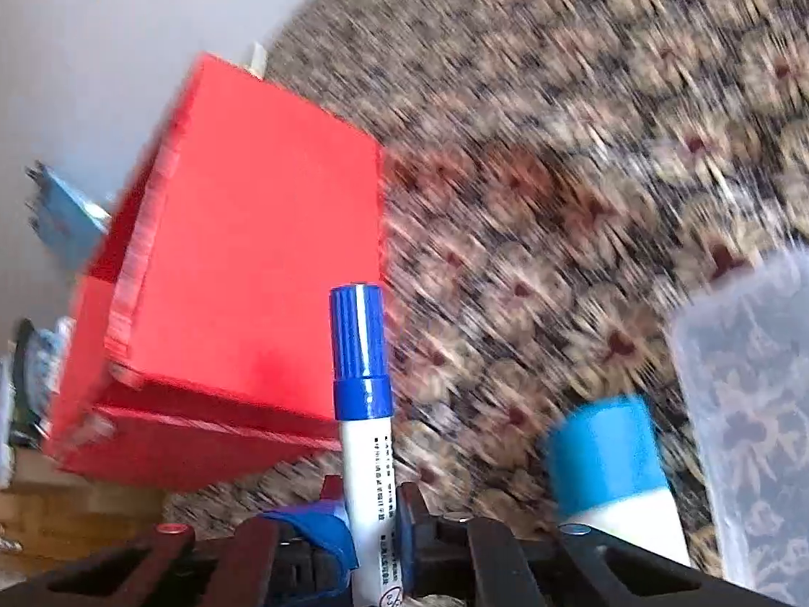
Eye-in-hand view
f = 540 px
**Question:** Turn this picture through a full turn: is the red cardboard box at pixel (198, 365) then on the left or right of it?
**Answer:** left

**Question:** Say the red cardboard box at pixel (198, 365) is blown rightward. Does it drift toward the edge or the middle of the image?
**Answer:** the middle

